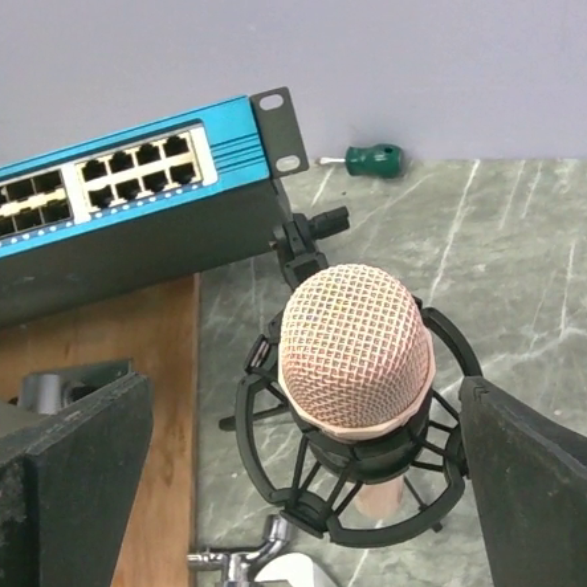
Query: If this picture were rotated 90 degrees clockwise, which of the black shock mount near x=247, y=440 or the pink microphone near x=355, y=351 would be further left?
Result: the black shock mount
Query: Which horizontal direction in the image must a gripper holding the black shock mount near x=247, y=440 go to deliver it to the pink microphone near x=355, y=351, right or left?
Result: right
